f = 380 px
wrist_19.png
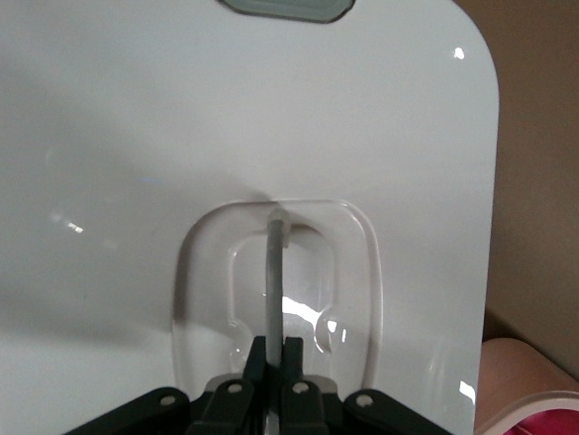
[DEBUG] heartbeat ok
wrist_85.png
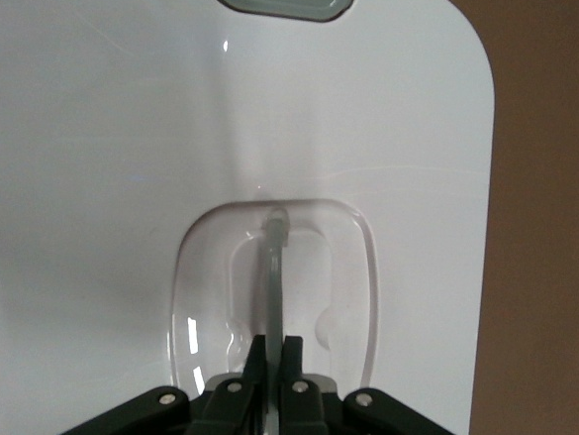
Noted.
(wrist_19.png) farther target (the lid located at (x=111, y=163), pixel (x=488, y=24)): Pixel (x=488, y=24).
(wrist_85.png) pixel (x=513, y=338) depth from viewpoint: 398 millimeters.
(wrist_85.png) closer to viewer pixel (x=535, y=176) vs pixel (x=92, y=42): Pixel (x=92, y=42).
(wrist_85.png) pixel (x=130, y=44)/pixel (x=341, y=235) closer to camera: Pixel (x=130, y=44).
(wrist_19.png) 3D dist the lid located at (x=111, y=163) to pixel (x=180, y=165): 29 millimeters.
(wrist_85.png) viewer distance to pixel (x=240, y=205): 183 millimeters.
